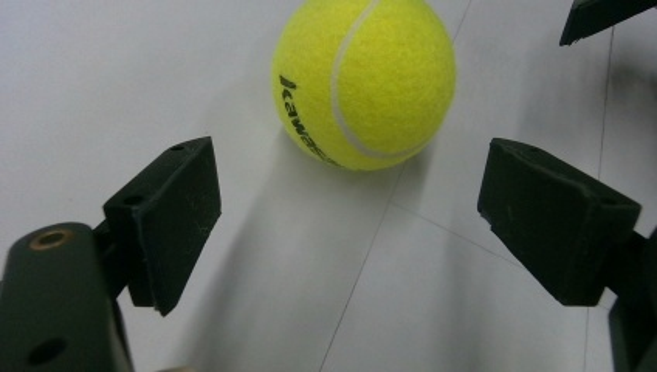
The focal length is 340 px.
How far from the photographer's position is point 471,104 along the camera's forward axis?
178 millimetres

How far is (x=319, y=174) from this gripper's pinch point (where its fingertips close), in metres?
0.038

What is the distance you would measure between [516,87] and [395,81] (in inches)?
5.07

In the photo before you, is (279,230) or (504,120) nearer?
(279,230)

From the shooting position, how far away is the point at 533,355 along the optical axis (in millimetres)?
127

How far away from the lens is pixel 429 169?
15.6 cm

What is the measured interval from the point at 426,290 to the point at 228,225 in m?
0.081

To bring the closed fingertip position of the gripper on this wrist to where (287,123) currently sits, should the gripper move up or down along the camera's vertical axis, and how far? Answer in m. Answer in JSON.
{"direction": "up", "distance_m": 0.018}

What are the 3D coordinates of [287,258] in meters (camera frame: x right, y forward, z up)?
(-0.016, 0.128, -0.027)

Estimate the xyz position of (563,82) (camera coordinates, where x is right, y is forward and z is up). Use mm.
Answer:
(138, 196, 61)

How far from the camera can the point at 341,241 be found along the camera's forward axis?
0.439 feet

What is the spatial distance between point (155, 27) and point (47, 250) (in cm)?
14.2

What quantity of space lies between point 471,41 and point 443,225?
12.3 centimetres

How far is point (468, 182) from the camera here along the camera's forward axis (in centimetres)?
15.6

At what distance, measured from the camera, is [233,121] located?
0.149 meters

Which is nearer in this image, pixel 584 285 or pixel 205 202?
pixel 584 285

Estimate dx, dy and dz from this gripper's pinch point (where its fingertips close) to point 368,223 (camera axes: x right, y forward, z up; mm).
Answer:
(12, 31, -20)

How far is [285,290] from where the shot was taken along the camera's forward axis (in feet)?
0.401

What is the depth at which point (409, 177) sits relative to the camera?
0.152m

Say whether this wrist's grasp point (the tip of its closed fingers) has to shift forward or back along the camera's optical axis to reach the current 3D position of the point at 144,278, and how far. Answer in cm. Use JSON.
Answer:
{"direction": "back", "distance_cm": 3.6}

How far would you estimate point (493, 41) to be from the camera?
0.203 meters

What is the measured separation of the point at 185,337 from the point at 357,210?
78 millimetres

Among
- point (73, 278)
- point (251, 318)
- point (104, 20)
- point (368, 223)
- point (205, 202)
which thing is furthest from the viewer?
point (104, 20)

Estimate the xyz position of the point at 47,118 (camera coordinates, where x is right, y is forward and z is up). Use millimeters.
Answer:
(-115, 136, 28)

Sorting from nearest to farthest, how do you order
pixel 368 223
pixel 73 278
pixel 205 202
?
pixel 73 278
pixel 205 202
pixel 368 223

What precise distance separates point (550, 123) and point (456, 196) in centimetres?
7.9

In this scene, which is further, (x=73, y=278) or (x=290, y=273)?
(x=290, y=273)
